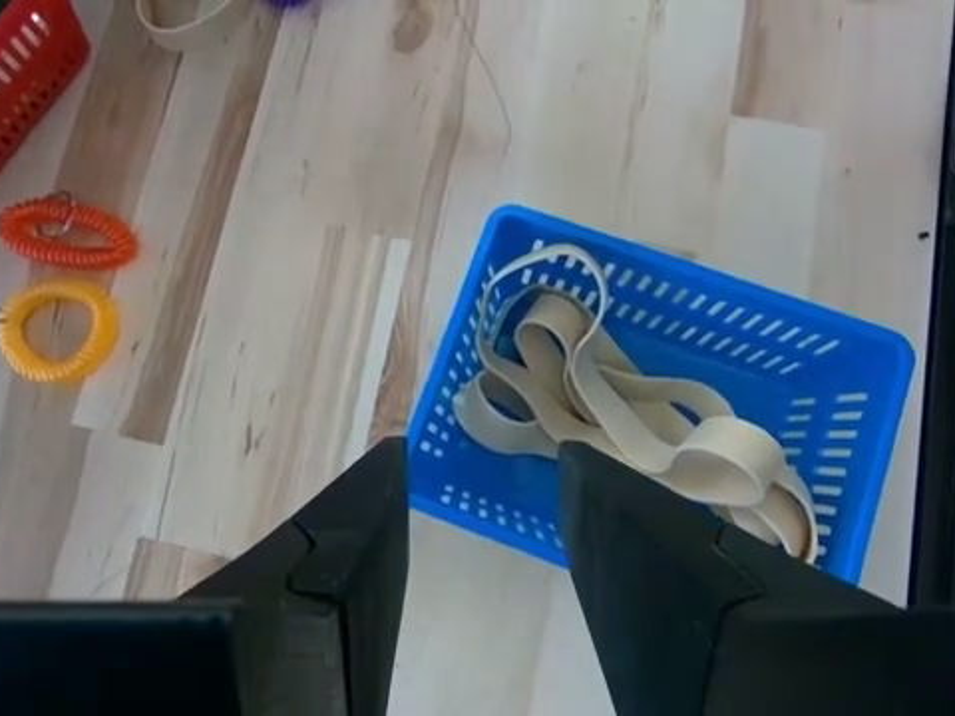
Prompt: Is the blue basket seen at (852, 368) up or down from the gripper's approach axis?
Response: Down.

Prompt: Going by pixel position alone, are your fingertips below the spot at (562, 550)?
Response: No.

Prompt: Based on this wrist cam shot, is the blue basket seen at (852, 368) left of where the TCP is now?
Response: No.

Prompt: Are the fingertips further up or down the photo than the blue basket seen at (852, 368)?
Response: Down.

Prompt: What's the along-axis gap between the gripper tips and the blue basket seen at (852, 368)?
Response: 12.3 cm.

